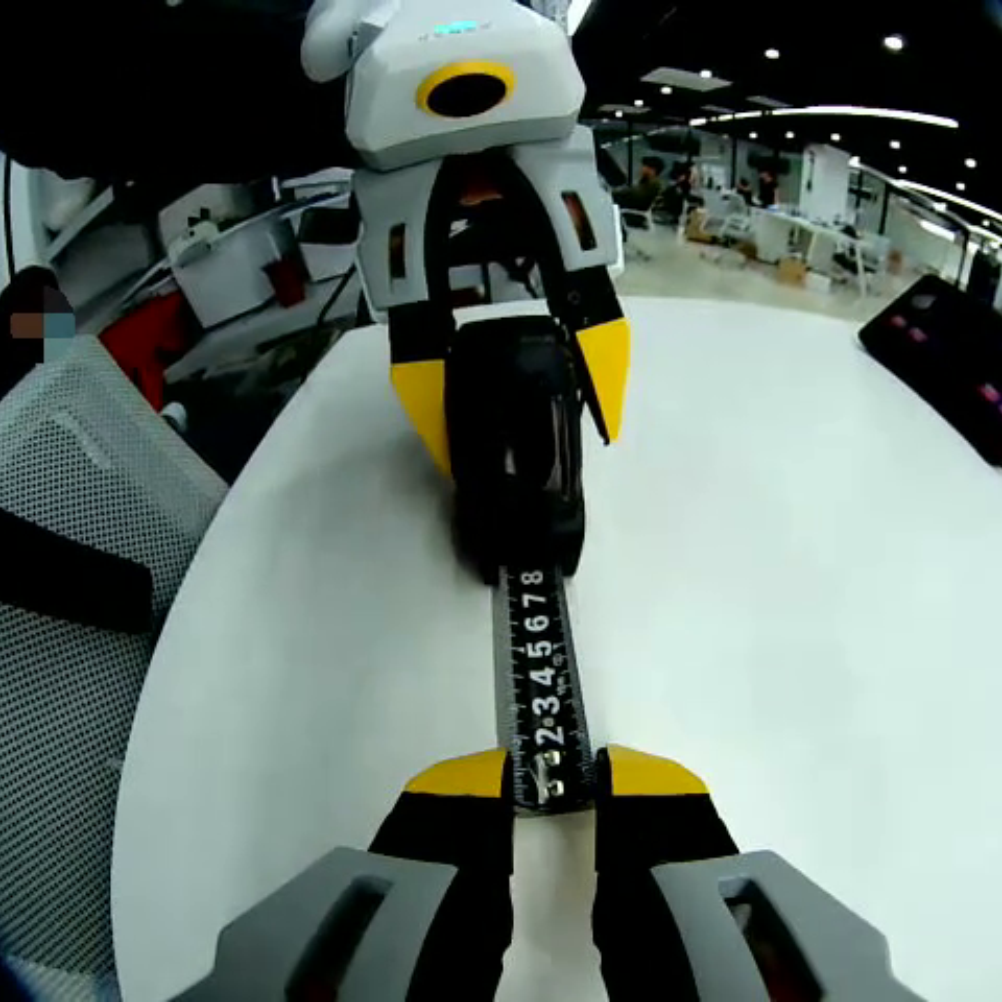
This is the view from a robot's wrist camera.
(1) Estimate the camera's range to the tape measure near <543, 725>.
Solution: I'd estimate 4.8in.
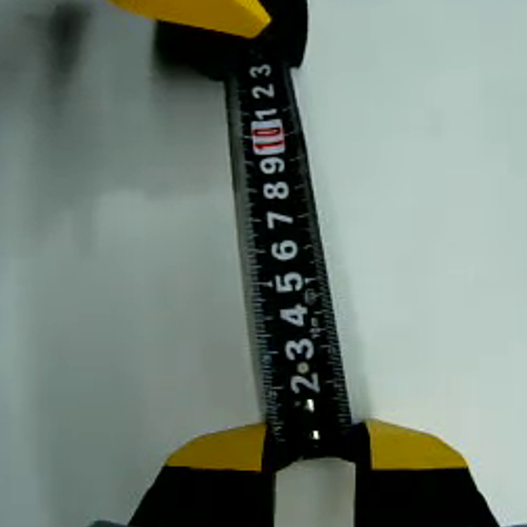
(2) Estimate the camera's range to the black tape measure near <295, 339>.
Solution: I'd estimate 4.5in.
